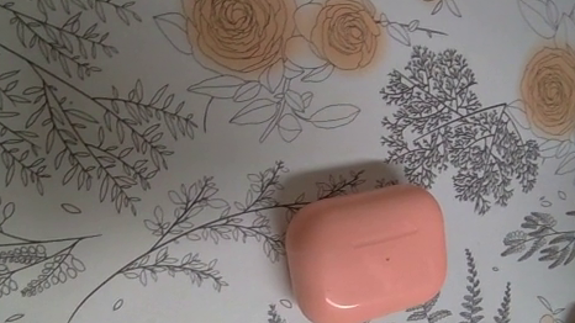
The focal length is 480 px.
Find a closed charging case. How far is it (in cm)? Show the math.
Pixel: (369, 254)
Endpoints: (289, 272), (444, 241)
Size in pixels = √((444 − 289)² + (272 − 241)²) = 158 px
Physical size ≈ 5.7 cm
Distance from the camera = focal length × physical size ÷ size in pixels = 480 × 5.7 ÷ 158 = 17.3 cm
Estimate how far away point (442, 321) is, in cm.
19.6
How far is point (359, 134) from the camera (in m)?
0.180
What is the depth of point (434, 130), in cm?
19.1
